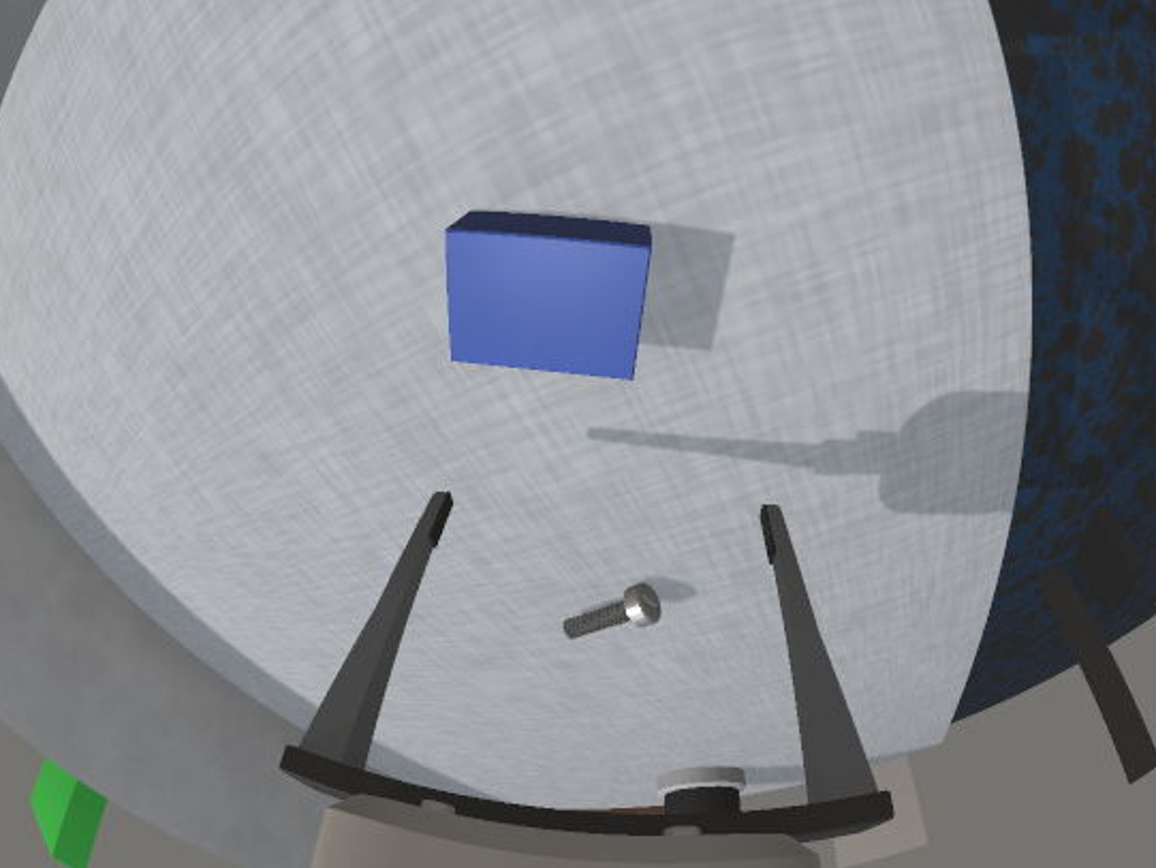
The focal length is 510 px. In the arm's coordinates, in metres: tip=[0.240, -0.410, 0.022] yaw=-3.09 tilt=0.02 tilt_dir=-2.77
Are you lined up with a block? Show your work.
Block: at (545, 291)
Going straight down, the gripper lands at: (609, 423)
Offset right in the image ≈ -0.014 m
Offset up in the image ≈ 0.054 m
Image right, in the arm's axes = (cos(yaw), sin(yaw)) = (cos(-3.09), sin(-3.09)) = (-0.999, -0.052)
Image up, in the arm's axes = (-sin(yaw), cos(yaw)) = (0.052, -0.999)
Move = offset right × image right + offset up × image up = -0.014 × (-0.999, -0.052) + 0.054 × (0.052, -0.999) = (0.017, -0.053) m
Target = tip + move = (0.240, -0.410) + (0.017, -0.053) = (0.257, -0.463) m
Distance to move = √(0.017² + (-0.053)²) = 0.056 m
Lined up (within 0.02 m)? 0.056 ≥ 0.02, so no
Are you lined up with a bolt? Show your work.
Bolt: at (633, 608)
Going straight down, the gripper lands at: (609, 423)
Offset right in the image ≈ 0.009 m
Offset up in the image ≈ -0.085 m
Image right, in the arm's axes = (cos(yaw), sin(yaw)) = (cos(-3.09), sin(-3.09)) = (-0.999, -0.052)
Image up, in the arm's axes = (-sin(yaw), cos(yaw)) = (0.052, -0.999)
Move = offset right × image right + offset up × image up = 0.009 × (-0.999, -0.052) + (-0.085) × (0.052, -0.999) = (-0.013, 0.084) m
Target = tip + move = (0.240, -0.410) + (-0.013, 0.084) = (0.227, -0.326) m
Distance to move = √((-0.013)² + 0.084²) = 0.085 m
Lined up (within 0.02 m)? 0.085 ≥ 0.02, so no
